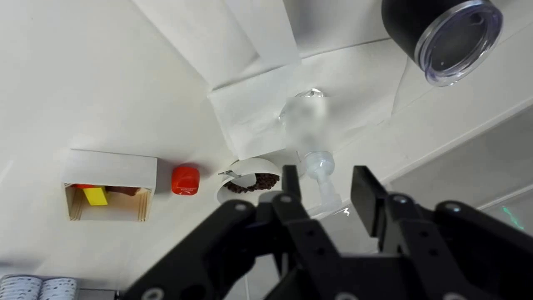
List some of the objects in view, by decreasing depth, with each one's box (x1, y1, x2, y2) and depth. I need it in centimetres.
coffee beans: [224, 173, 280, 193], 63.5 cm
white cup: [214, 158, 281, 205], 55.9 cm
yellow block: [82, 187, 108, 206], 55.6 cm
red plastic container: [171, 166, 200, 195], 55.4 cm
white box: [61, 150, 157, 222], 48.3 cm
white paper napkin: [209, 40, 406, 160], 46.6 cm
clear plastic bottle: [279, 89, 342, 218], 46.1 cm
black tumbler: [382, 0, 503, 86], 30.0 cm

